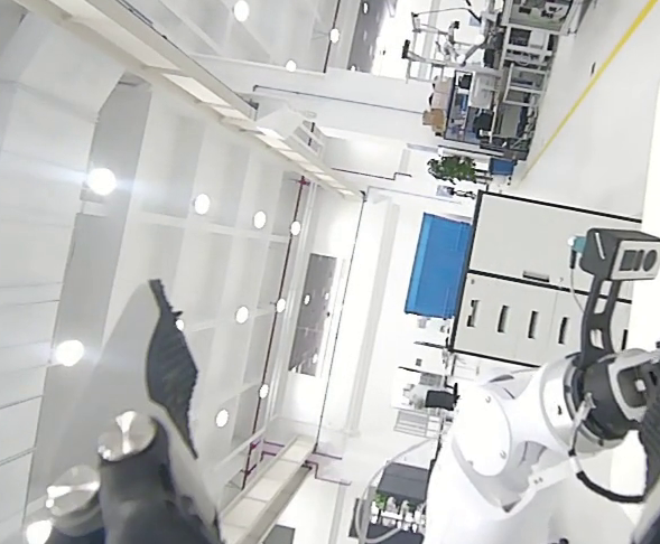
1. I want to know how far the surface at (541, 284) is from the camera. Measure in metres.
That's 2.24 m.
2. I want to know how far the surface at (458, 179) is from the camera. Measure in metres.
That's 6.03 m.
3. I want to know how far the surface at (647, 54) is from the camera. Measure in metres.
That's 2.94 m.
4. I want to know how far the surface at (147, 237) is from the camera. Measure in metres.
That's 4.69 m.
